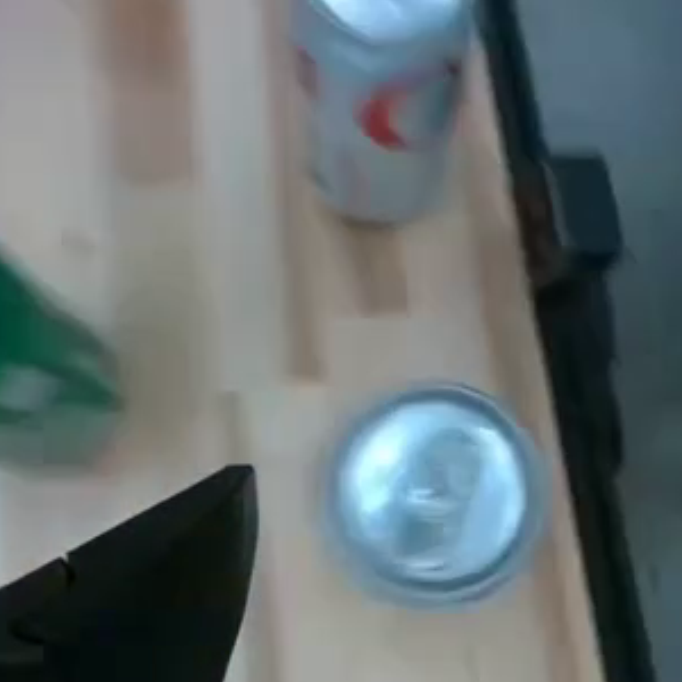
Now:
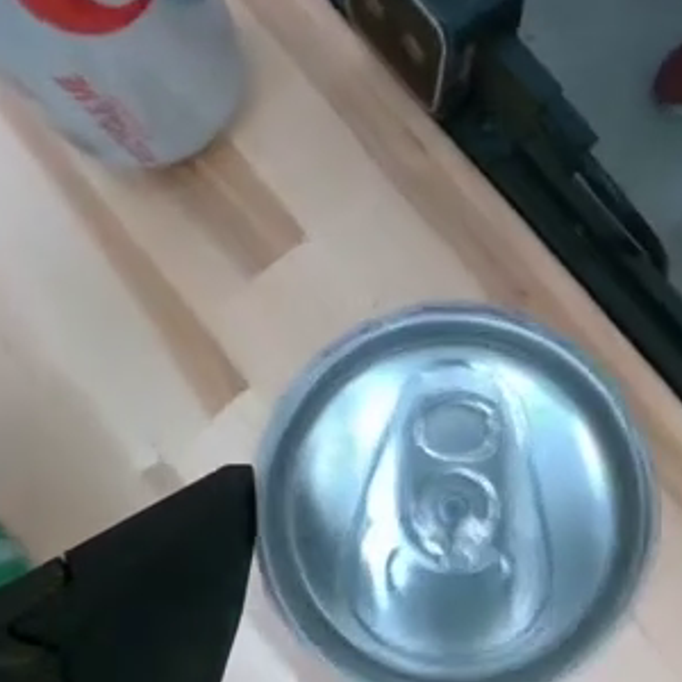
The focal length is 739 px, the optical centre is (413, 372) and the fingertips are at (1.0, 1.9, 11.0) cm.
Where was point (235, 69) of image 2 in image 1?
[430, 192]
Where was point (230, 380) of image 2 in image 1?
[311, 369]
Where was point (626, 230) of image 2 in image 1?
[608, 428]
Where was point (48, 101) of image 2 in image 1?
[322, 152]
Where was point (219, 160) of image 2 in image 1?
[385, 235]
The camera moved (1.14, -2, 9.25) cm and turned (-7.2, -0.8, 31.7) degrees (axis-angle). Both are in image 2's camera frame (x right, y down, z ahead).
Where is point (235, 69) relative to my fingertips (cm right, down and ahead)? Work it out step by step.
Same point in image 1: (430, 192)
Lens distortion: small
With the camera's turn undone = (430, 192) rotated by (7.2, 0.8, -31.7) degrees = (314, 111)
Disparity in x = 314 - 235 = 79 px
Pixels from centre = 314 - 413 = -99 px
Depth = (focal length * move right - pixels from centre * move ahead) / disparity = (739 * 1.14 - (-99) * 9.25) / 79 = (842.46 - (-915.75)) / 79 = 1758.21 / 79 = 22.3 cm
Right of the camera = (x - centre x) * depth / focal length = (235 - 413) * 22.3 / 739 = -5.4 cm
Down from the camera = (y - centre y) * depth / focal length = (69 - 372) * 22.3 / 739 = -9.1 cm
Offset = (right, down, depth) - fingertips = (-5.4, -9.1, 22.3) - (1.0, 1.9, 11.0) = (-6.4, -11.0, 11.3) cm
Between the fingers? no
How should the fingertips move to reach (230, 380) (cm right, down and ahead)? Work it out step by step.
Same point in image 1: (311, 369)
Lens distortion: small
With the camera's turn undone = (311, 369) rotated by (7.2, 0.8, -31.7) degrees = (309, 332)
Disparity in x = 309 - 230 = 79 px
Pixels from centre = 309 - 413 = -104 px
Depth = (focal length * move right - pixels from centre * move ahead) / disparity = (739 * 1.14 - (-104) * 9.25) / 79 = (842.46 - (-962)) / 79 = 1804.46 / 79 = 22.8 cm
Right of the camera = (x - centre x) * depth / focal length = (230 - 413) * 22.8 / 739 = -5.6 cm
Down from the camera = (y - centre y) * depth / focal length = (380 - 372) * 22.8 / 739 = 0.2 cm
Offset = (right, down, depth) - fingertips = (-5.6, 0.2, 22.8) - (1.0, 1.9, 11.0) = (-6.6, -1.7, 11.8) cm
Between the fingers? no
